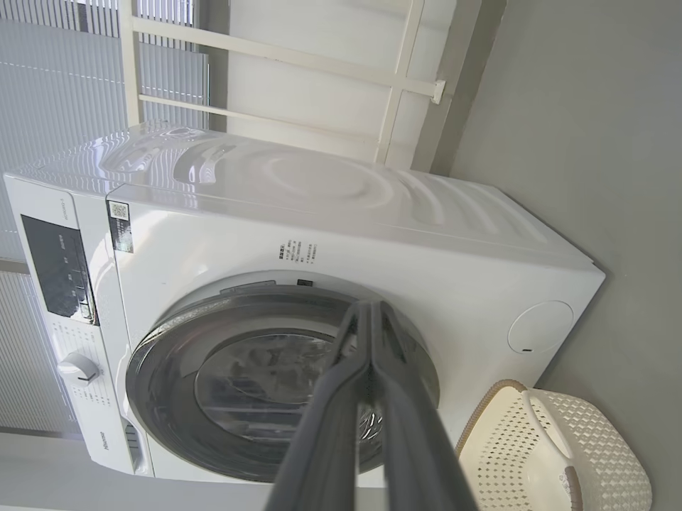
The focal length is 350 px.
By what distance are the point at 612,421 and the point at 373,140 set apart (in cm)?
94.3

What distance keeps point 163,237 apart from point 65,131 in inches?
38.19

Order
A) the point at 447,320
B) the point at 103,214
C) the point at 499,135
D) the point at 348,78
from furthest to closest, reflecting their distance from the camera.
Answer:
the point at 348,78, the point at 499,135, the point at 447,320, the point at 103,214

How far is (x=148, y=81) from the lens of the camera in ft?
3.268

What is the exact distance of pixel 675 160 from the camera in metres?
0.400

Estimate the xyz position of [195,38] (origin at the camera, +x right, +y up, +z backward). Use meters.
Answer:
(-0.360, 0.538, -0.862)

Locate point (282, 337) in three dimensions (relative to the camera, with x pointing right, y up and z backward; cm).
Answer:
(-8.1, -11.4, -48.4)

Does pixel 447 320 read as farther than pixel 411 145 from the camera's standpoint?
No

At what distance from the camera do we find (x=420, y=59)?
1052mm

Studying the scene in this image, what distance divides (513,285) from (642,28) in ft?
1.404

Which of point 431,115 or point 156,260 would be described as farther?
point 431,115

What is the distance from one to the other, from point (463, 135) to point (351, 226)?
77.8cm

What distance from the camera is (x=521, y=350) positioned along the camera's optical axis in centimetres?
52.4

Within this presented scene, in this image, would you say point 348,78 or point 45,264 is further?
point 348,78

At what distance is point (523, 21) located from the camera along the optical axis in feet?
2.613

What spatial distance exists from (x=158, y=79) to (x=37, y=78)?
0.350 m

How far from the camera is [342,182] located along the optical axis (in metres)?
0.528

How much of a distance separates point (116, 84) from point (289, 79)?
49.3 cm

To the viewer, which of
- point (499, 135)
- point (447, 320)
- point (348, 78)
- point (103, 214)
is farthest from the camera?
point (348, 78)

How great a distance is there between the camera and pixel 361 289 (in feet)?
1.473

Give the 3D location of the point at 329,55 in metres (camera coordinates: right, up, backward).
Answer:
(-0.034, 0.583, -1.003)

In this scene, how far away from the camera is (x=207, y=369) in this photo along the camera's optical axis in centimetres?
51.1

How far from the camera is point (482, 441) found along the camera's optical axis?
1.919 feet
